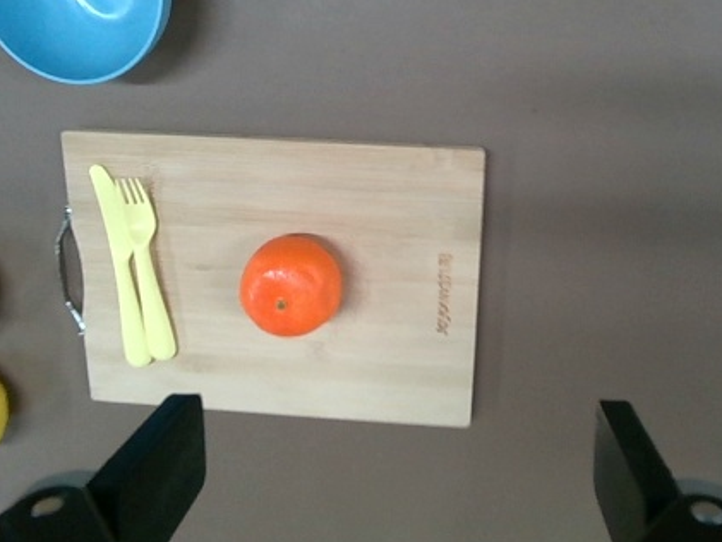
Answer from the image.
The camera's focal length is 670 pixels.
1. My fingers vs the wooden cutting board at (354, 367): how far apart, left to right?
left by 6.4 centimetres
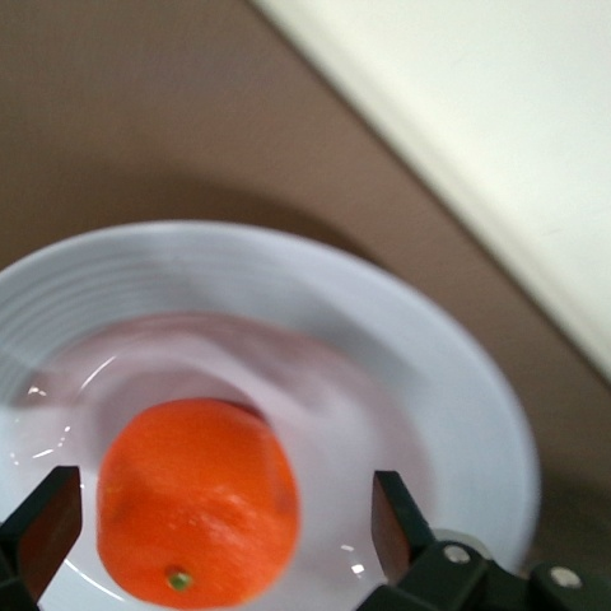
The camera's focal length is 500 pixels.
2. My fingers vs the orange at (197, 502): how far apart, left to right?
left by 0.8 centimetres
